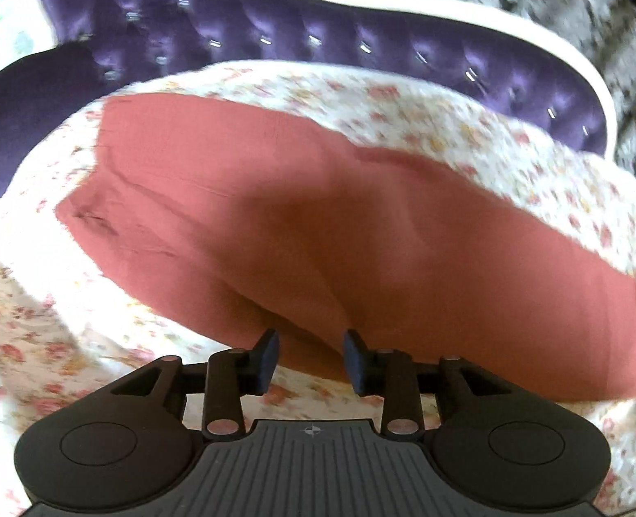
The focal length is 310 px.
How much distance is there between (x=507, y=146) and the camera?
37.5 cm

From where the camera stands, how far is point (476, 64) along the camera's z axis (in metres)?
0.410

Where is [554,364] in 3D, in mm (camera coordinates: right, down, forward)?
(208, 91, 193)

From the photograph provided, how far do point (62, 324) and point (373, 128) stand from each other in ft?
1.324

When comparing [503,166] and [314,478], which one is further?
[503,166]

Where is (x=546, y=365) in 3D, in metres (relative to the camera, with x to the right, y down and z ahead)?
(0.198, 0.090, 0.193)

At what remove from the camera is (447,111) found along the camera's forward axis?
0.410m

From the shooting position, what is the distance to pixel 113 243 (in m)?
0.219

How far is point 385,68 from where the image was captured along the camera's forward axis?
0.476 meters

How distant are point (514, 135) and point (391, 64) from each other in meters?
0.255

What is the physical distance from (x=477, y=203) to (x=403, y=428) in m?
0.261

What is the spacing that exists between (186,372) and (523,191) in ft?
1.289

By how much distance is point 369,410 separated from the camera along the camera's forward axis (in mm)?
185

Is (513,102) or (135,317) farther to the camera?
(513,102)

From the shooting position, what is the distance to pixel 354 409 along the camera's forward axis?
0.184m

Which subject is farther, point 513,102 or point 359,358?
point 513,102

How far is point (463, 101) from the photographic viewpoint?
1.457 ft

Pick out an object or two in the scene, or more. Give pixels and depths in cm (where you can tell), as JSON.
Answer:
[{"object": "purple tufted headboard", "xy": [356, 43], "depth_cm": 45.8}, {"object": "rust-red pants", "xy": [315, 223]}, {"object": "floral bedsheet", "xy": [519, 158], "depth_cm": 35.8}]
